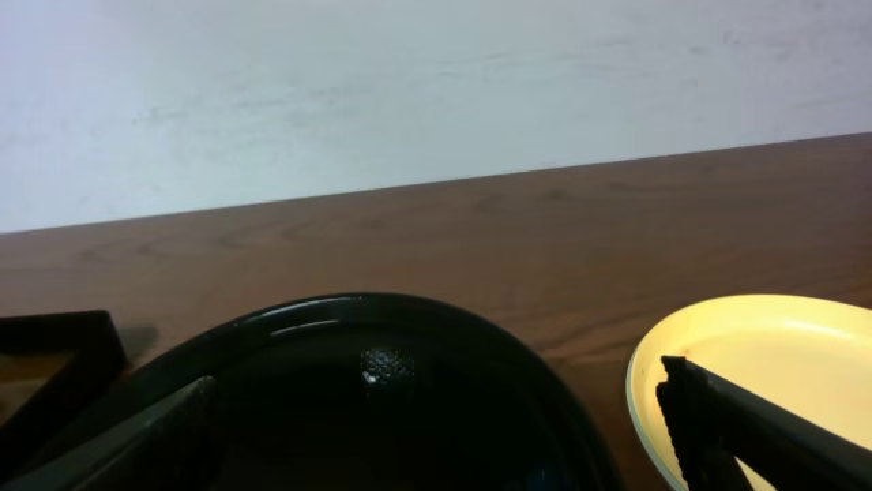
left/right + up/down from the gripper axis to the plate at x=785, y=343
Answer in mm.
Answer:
Shift 236 millimetres right and 111 millimetres down.
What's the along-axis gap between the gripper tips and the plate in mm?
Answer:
That'd be 169 millimetres.
